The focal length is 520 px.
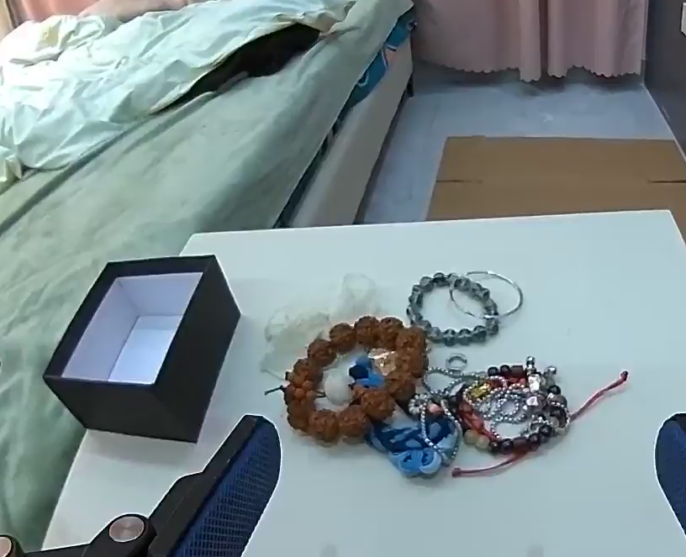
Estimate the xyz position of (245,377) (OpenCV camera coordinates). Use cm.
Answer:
(-6.8, 6.6, 34.5)

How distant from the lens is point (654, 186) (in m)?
1.074

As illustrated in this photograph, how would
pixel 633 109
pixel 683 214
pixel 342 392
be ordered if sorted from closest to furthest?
1. pixel 342 392
2. pixel 683 214
3. pixel 633 109

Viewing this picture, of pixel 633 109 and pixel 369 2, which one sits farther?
pixel 633 109

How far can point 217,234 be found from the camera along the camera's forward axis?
19.00 inches

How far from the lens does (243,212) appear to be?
60.5 centimetres

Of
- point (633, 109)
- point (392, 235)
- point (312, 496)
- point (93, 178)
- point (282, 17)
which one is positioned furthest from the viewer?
point (633, 109)

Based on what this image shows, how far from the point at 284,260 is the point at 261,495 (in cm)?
33.6

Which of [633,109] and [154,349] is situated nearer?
[154,349]

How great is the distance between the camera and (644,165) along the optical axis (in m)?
1.146

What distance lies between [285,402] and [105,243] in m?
0.333

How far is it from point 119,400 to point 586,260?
13.11 inches

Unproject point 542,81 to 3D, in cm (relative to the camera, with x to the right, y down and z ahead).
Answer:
(67.6, -70.4, 163.7)

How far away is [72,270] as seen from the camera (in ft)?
1.655

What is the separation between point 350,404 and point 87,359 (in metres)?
0.200

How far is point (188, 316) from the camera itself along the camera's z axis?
318 mm

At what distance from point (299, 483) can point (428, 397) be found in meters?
0.089

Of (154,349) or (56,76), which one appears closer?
(154,349)

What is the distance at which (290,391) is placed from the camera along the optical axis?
0.305 metres

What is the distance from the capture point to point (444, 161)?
134.9 cm

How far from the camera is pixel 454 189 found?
1.234 m

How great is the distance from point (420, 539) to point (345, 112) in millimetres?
940

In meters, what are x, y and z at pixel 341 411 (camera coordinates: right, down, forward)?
(-0.002, 0.074, 0.284)
